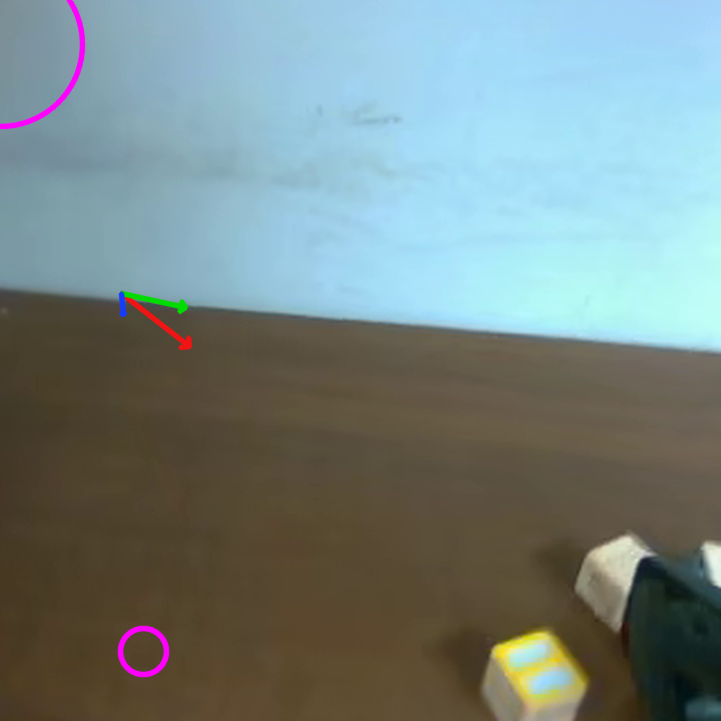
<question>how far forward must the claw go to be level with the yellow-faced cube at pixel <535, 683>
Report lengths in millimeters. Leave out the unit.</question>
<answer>146</answer>
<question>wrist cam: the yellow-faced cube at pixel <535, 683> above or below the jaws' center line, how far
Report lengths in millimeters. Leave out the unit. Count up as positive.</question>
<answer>-196</answer>
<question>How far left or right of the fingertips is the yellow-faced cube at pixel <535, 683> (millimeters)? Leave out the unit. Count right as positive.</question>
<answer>113</answer>
